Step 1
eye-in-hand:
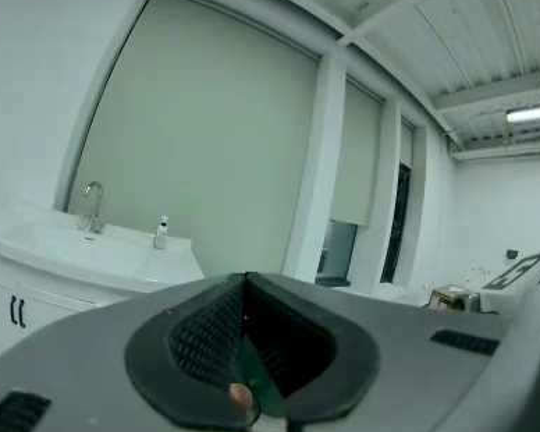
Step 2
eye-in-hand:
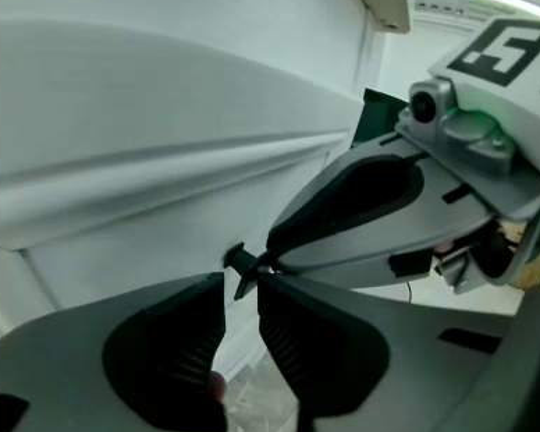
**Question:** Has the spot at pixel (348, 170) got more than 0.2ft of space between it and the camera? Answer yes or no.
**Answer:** yes

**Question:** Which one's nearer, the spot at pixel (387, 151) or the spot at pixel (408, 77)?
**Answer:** That's the spot at pixel (387, 151).

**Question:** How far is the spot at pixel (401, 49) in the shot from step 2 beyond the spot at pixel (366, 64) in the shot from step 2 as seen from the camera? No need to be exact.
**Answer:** Approximately 8ft.

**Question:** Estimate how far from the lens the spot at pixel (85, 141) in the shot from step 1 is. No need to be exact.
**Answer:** Looks like 3ft.

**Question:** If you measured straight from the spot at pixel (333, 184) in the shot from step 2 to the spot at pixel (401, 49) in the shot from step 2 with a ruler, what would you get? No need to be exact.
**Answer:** Just about 14ft.

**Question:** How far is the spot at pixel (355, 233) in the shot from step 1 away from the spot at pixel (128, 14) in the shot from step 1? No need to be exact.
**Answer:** It's about 9ft.

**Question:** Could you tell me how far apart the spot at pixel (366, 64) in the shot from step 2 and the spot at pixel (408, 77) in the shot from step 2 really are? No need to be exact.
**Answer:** Looks like 13ft.

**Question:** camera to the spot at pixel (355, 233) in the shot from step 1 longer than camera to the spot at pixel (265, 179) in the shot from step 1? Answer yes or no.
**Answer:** yes

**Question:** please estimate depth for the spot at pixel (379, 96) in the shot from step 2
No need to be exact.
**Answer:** It's 1ft away.

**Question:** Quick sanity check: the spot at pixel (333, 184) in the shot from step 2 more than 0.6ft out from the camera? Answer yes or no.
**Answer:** no

